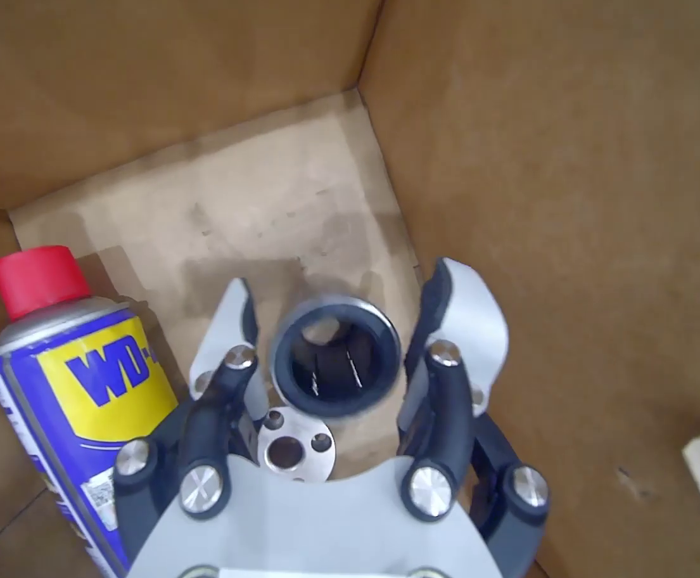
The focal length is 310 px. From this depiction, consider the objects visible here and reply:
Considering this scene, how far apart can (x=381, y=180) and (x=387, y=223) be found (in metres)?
0.025

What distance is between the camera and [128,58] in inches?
3.46

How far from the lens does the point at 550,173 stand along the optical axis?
0.244ft

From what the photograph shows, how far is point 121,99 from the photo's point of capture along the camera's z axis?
0.344 ft

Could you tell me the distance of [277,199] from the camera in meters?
0.171

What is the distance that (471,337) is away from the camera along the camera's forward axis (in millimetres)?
88

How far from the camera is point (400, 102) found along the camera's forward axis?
13.1cm

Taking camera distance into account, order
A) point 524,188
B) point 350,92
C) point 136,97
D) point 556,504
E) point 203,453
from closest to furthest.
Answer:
point 203,453
point 524,188
point 136,97
point 556,504
point 350,92

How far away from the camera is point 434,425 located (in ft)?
0.228

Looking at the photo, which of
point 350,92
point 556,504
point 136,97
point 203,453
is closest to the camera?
point 203,453

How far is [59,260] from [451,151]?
17.6cm

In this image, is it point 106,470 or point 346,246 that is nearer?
point 106,470

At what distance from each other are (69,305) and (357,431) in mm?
170

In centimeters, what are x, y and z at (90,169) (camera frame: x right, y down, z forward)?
(-13.8, -6.4, 14.6)

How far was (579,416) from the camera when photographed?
9.7cm

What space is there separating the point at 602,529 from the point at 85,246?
27.2 cm

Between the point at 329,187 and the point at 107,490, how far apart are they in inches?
7.01

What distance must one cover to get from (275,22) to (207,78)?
0.119ft

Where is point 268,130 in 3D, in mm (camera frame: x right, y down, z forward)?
(-46, -90, 165)

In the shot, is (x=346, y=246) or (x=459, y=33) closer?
(x=459, y=33)

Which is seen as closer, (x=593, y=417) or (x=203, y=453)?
(x=203, y=453)

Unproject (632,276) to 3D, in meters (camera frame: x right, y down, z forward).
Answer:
(0.061, -0.003, 0.064)

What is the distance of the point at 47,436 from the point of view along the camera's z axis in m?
0.107
